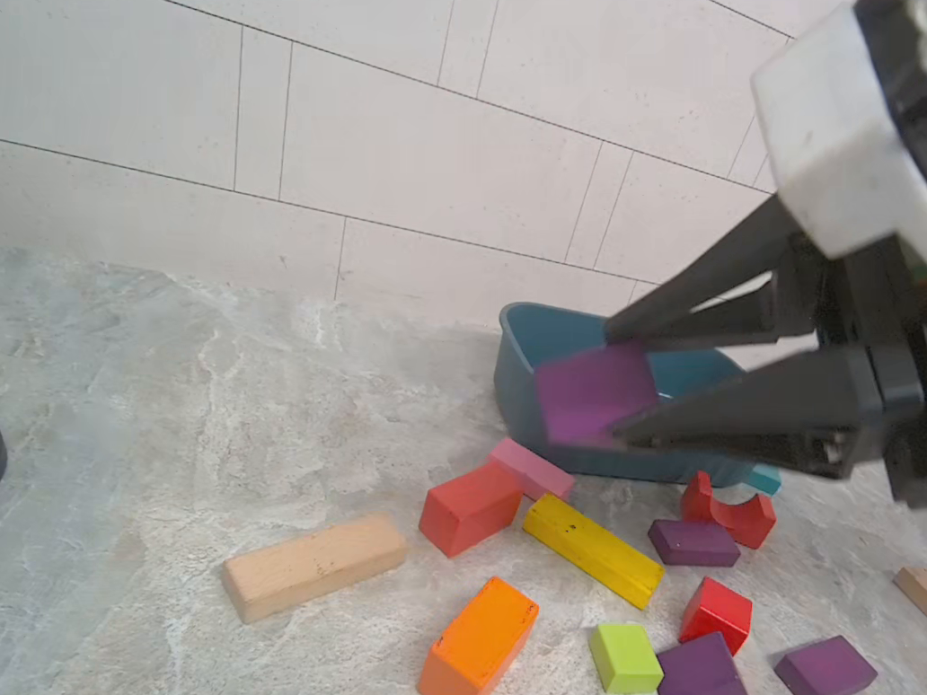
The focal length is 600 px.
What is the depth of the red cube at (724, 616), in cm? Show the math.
Actual span ≈ 3.9 cm
Opposite edges: (686, 607), (751, 623)
Span in pixels = sqrt((751 - 686)^2 + (623 - 607)^2) = 67 px
Depth = focal length * actual span / span in pixels = 600 * 3.9 / 67 = 34.9 cm
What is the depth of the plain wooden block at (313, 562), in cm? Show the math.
Actual span ≈ 9.2 cm
Opposite edges: (229, 594), (399, 531)
Span in pixels = sqrt((399 - 229)^2 + (594 - 531)^2) = 181 px
Depth = focal length * actual span / span in pixels = 600 * 9.2 / 181 = 30.5 cm
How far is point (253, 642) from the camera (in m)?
0.28
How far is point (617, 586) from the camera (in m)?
0.39
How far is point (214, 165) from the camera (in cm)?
55.1
